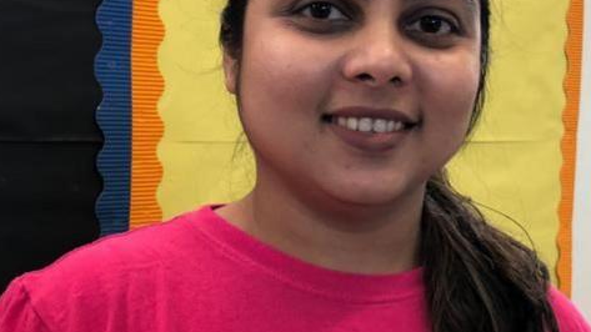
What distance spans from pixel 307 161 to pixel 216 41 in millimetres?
632

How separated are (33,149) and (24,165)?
0.02m

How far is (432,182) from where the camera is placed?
873 millimetres

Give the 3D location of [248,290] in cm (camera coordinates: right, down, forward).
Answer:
(-4, 10, 68)

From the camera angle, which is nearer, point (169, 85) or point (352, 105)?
point (352, 105)

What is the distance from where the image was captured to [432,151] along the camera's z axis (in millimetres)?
684

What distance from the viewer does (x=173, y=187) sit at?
1236 mm

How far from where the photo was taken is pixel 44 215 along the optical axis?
1.14 metres

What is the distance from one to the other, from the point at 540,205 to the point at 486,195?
0.17 meters

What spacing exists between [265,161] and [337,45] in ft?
0.42

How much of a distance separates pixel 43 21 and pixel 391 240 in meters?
0.63

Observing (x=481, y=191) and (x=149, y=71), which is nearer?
(x=149, y=71)

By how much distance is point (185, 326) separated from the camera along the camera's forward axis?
2.14 ft

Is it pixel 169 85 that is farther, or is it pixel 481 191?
pixel 481 191

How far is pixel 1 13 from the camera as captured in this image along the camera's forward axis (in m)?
1.11

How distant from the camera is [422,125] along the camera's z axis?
675 millimetres

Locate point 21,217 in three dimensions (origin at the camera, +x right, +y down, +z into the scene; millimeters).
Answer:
(-359, 69, 1127)

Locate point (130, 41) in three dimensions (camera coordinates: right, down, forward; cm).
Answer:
(-23, -17, 119)

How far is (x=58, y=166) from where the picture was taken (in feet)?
3.77

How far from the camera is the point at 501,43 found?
1.63 m

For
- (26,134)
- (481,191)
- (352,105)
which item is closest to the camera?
(352,105)

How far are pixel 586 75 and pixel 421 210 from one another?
117cm

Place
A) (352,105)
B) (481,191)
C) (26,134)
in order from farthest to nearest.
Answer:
(481,191) > (26,134) > (352,105)
